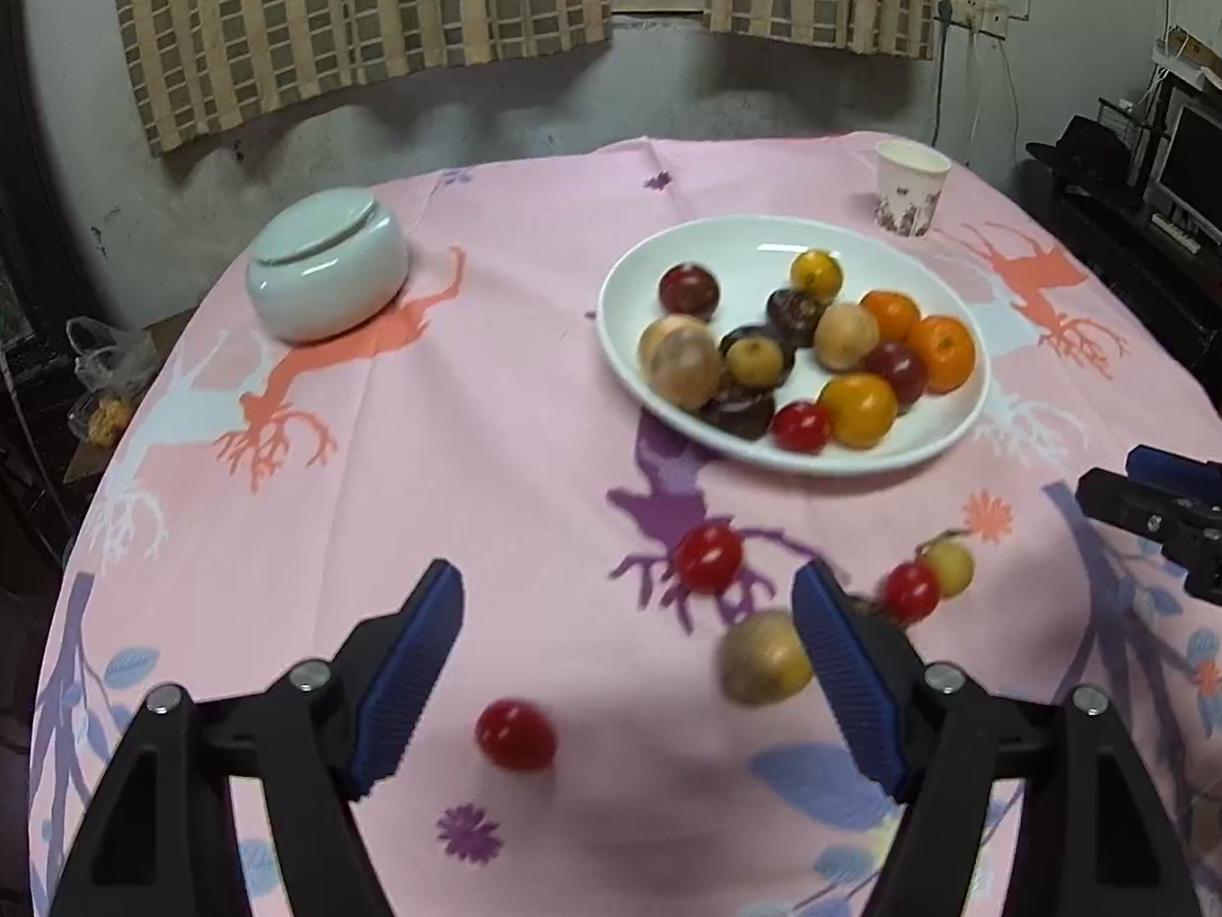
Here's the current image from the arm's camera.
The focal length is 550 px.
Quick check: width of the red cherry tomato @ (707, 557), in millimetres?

30 mm.

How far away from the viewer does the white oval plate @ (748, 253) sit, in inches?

16.0 in.

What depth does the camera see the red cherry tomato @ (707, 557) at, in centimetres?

22.8 cm.

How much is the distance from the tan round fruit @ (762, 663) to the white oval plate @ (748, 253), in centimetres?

31.3 cm.

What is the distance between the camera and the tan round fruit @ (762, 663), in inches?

7.5 in.

